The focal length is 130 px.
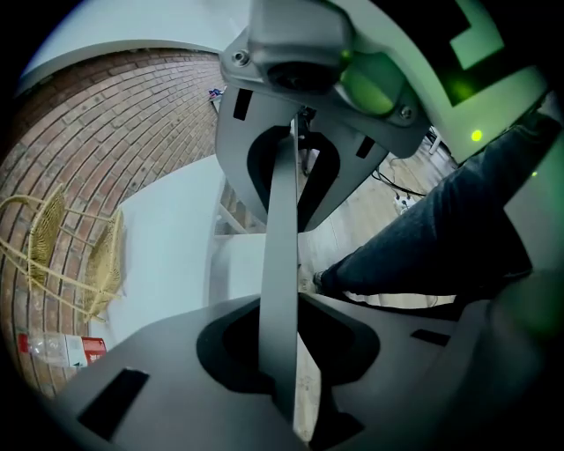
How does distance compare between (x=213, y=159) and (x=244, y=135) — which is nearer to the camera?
(x=244, y=135)

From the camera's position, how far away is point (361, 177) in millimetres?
73

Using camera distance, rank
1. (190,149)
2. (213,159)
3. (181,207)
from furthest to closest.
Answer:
(190,149) → (213,159) → (181,207)

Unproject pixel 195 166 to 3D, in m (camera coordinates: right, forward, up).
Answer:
(-0.226, 0.290, 0.159)

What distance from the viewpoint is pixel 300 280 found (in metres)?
0.830

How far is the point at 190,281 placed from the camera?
166mm

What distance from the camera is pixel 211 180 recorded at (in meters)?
0.256

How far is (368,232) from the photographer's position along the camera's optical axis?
883 mm

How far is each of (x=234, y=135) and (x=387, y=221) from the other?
3.886 feet

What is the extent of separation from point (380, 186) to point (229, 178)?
138.6 cm

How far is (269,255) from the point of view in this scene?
0.221 feet

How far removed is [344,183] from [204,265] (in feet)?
0.658

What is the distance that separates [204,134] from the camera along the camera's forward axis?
105.2 centimetres

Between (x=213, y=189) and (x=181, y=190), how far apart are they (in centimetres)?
10.2

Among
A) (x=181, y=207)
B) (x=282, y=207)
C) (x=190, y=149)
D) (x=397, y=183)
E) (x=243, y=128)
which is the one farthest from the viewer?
(x=397, y=183)

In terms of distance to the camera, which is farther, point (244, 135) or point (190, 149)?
point (190, 149)

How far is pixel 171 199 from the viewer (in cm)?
25.4

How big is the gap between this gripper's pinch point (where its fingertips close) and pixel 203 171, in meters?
0.318

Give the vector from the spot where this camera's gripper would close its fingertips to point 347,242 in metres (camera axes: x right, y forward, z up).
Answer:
(0.446, 0.772, -0.049)

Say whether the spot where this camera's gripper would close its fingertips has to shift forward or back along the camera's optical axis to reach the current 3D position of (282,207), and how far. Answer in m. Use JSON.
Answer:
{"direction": "back", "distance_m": 0.025}

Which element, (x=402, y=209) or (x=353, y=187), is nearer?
(x=353, y=187)

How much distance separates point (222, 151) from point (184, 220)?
21.2cm

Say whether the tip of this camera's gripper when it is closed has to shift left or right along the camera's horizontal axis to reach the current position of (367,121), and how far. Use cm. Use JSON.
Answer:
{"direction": "right", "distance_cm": 3.1}

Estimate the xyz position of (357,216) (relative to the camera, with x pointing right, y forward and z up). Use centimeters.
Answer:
(57.7, 95.6, 9.3)

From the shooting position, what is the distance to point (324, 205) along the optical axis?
94 mm

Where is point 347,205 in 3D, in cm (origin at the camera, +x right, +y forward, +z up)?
(52.3, 101.0, 18.3)

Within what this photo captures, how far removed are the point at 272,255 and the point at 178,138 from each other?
3.968 feet
